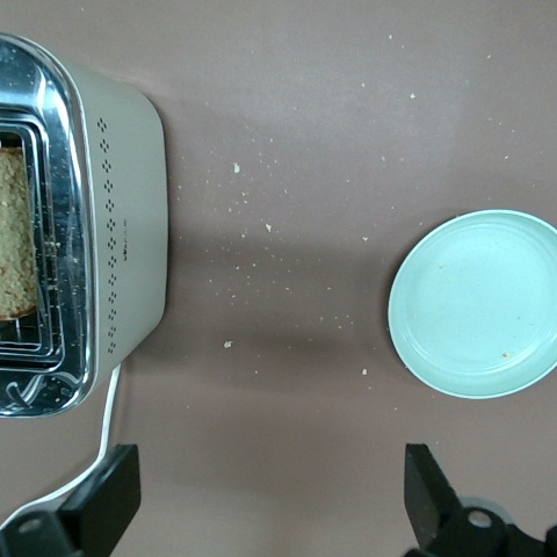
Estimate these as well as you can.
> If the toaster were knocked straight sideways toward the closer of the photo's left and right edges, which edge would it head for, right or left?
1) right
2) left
2
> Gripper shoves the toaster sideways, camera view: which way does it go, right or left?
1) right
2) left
2
